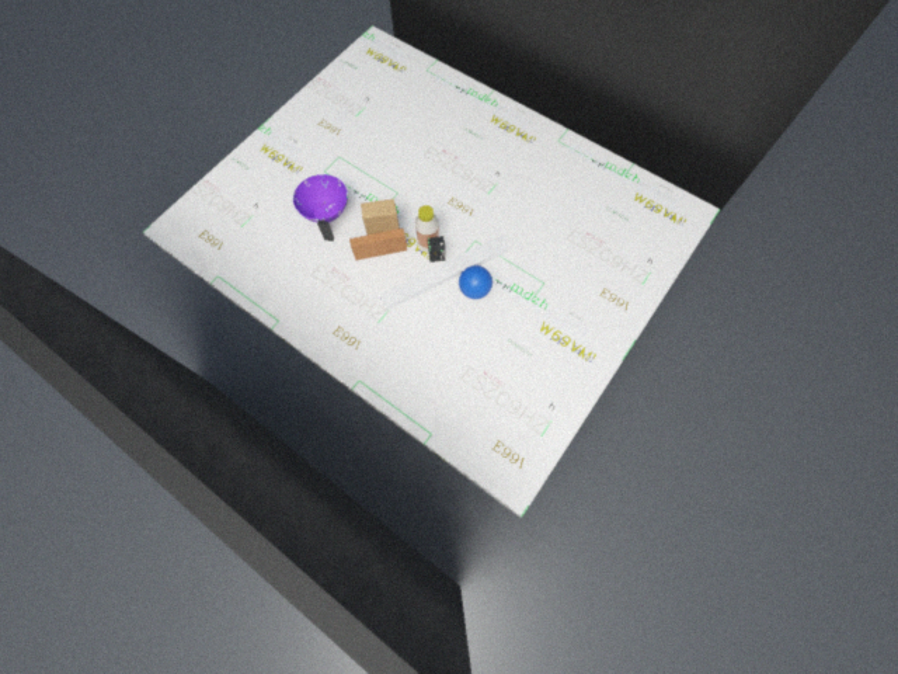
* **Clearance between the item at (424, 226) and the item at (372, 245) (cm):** 2.3
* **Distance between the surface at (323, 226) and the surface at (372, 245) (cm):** 10.5
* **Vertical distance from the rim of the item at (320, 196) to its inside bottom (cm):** 5.2
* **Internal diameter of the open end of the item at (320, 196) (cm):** 10.8
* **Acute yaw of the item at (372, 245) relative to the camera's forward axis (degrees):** 79
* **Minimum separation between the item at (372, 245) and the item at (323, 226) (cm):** 5.2
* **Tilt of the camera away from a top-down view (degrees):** 22
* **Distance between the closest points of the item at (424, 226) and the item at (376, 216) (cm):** 3.2
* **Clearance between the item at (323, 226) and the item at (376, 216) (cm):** 7.1
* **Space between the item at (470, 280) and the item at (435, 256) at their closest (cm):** 5.5
